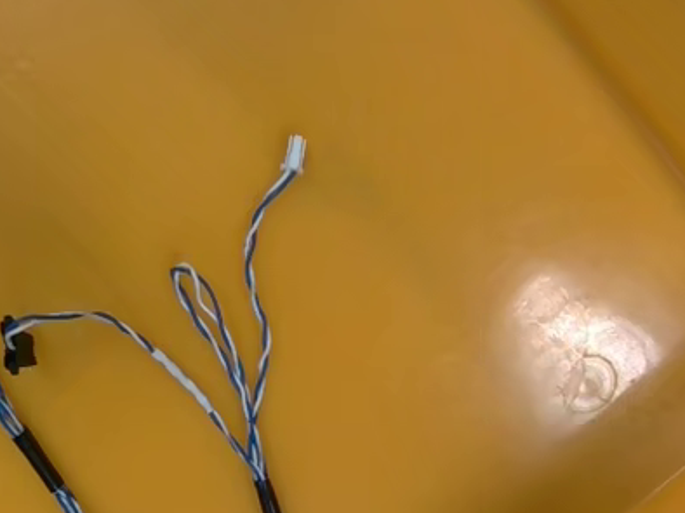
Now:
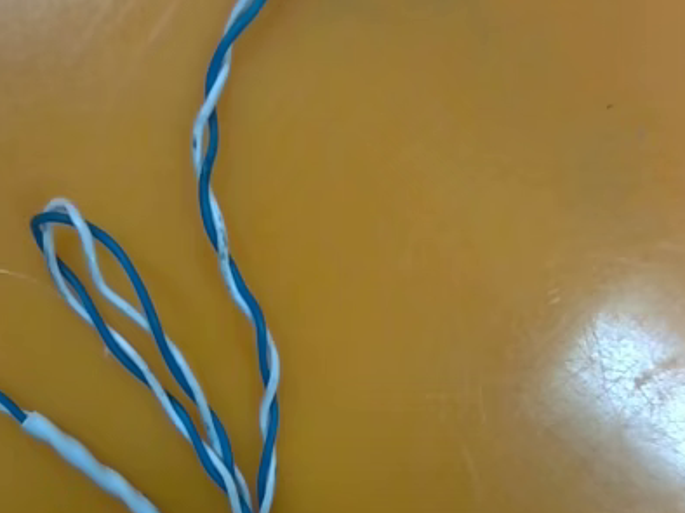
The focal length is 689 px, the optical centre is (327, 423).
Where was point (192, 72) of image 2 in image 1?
[247, 212]
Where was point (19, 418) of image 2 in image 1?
[151, 350]
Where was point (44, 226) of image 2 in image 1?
[175, 272]
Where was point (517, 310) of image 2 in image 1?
[380, 329]
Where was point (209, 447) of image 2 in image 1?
[235, 374]
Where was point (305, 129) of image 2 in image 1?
[294, 241]
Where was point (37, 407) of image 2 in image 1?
[159, 347]
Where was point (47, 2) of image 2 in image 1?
[189, 177]
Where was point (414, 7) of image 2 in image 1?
[347, 196]
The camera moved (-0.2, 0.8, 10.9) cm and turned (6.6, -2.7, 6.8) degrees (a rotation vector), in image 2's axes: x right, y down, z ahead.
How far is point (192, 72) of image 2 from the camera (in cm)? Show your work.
Match in image 1: (247, 212)
Lens distortion: small
Without the rotation = (247, 212) rotated by (-6.6, 2.7, -6.8) degrees = (262, 305)
Disparity in y = 305 - 72 = 233 px
Pixels from centre = 305 - 423 = -118 px
Depth = (focal length × move down - pixels from centre × move ahead) / disparity = (689 × 0.8 - (-118) × 10.9) / 233 = (551.2 - (-1286.2)) / 233 = 1837.4 / 233 = 7.9 cm
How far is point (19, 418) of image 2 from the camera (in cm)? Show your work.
Match in image 1: (151, 350)
Lens distortion: small
Without the rotation = (151, 350) rotated by (-6.6, 2.7, -6.8) degrees = (183, 449)
Disparity in x = 183 - 19 = 164 px
Pixels from centre = 183 - 327 = -144 px
Depth = (focal length × move right - pixels from centre × move ahead) / disparity = (689 × (-0.2) - (-144) × 10.9) / 164 = (-137.8 - (-1569.6)) / 164 = 1431.8 / 164 = 8.7 cm
